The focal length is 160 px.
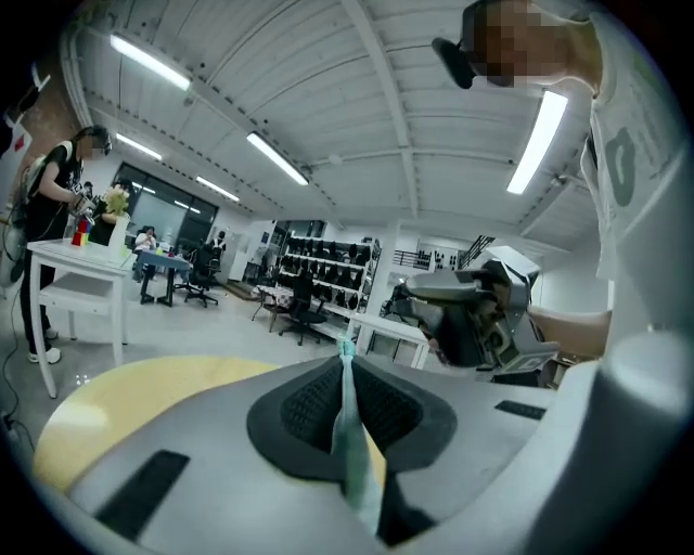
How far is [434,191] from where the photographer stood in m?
2.38

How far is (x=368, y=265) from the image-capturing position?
2.83 metres

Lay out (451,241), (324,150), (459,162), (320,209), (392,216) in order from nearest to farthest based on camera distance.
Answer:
(459,162)
(324,150)
(392,216)
(320,209)
(451,241)

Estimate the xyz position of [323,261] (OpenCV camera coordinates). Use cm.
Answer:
(-41.3, -31.1, 310.9)

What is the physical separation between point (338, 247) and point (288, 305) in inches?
56.11

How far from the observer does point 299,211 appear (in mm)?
4572

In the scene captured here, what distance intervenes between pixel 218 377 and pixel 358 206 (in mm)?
3965

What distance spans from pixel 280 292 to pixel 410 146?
113.79 inches

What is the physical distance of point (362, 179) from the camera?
104.96 inches

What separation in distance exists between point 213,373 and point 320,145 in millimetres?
2816

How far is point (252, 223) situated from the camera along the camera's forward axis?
4.96 m

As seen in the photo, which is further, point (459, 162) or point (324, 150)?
point (324, 150)

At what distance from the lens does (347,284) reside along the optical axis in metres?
2.92

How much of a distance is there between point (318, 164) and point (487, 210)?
3.11m

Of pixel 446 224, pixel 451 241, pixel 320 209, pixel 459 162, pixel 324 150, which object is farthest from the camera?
pixel 451 241

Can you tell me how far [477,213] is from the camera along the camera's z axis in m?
2.44

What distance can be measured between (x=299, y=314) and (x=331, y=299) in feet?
2.19

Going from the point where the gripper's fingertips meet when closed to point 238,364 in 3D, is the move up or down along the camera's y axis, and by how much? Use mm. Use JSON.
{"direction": "down", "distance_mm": 182}

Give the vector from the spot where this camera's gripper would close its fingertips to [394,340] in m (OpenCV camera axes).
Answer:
(0.954, 1.189, 2.924)

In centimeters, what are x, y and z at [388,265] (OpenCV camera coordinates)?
(87.9, -26.2, 323.8)

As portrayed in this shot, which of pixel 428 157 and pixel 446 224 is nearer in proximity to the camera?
pixel 428 157

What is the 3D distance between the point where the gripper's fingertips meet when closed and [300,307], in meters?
2.51

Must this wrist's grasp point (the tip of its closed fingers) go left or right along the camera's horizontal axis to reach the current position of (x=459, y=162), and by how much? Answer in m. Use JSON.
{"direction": "right", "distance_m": 1.479}

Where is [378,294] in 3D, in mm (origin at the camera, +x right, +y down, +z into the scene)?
(666, 324, 3182)

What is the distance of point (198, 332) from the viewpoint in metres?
1.58

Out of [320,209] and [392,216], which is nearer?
[392,216]

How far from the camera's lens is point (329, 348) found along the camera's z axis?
8.410 ft
